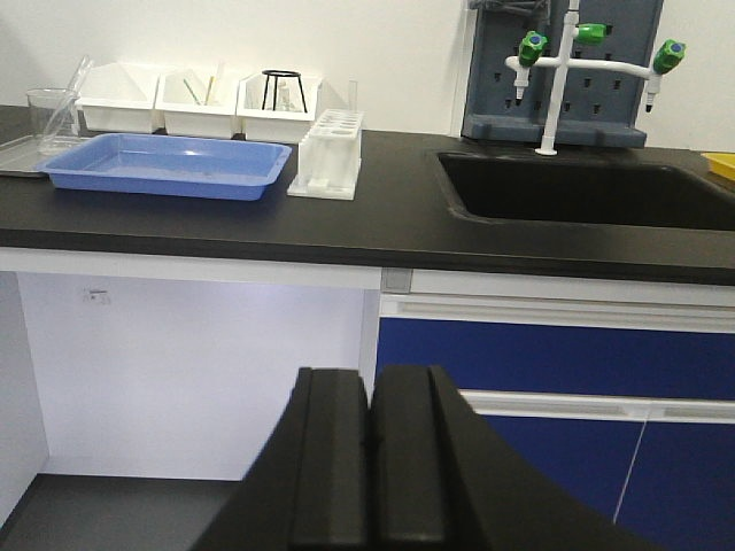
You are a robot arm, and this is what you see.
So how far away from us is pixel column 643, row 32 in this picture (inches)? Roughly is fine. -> 50 inches.
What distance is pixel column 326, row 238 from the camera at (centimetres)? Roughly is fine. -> 70 centimetres.
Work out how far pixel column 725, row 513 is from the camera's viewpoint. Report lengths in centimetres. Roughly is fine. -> 88 centimetres.
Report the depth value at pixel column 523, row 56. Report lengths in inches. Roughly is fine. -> 39 inches.
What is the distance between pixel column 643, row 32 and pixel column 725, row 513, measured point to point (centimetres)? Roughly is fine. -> 98 centimetres.
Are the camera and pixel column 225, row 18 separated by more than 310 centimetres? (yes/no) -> No.
